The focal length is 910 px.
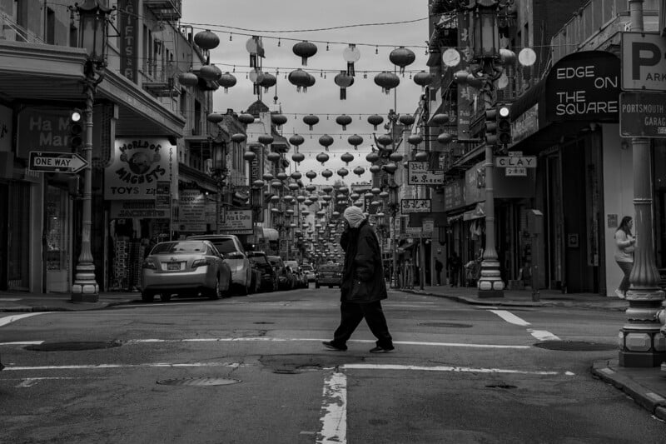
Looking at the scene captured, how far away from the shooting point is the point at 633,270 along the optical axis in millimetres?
9711

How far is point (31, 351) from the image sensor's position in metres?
10.6

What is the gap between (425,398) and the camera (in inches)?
304

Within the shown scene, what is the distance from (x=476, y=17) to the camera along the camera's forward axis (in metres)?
24.5

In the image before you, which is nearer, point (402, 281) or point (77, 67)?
point (77, 67)

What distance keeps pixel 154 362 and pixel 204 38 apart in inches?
525

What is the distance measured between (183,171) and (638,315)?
42316 mm

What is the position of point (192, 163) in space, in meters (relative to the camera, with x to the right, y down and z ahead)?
(-8.75, -3.64, 56.62)

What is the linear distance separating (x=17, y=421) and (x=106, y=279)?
2724 cm

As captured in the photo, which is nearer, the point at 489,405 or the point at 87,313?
the point at 489,405

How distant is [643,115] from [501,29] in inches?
1234

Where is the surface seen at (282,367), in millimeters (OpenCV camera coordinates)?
(-517, 1497, 9320)

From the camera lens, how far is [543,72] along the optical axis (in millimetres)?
34156

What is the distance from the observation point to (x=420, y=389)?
26.9 feet

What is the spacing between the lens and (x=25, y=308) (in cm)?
1812

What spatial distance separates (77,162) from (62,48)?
12.3 feet

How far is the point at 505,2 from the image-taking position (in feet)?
128

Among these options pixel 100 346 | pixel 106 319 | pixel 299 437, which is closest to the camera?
pixel 299 437

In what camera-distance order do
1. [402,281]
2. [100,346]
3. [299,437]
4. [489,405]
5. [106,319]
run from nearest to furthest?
1. [299,437]
2. [489,405]
3. [100,346]
4. [106,319]
5. [402,281]

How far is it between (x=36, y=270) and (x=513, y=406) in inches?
853

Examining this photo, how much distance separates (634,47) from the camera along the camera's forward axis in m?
9.71

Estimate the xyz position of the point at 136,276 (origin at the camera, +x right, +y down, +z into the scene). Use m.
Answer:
(-7.09, 1.98, 32.66)

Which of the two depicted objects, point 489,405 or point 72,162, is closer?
point 489,405
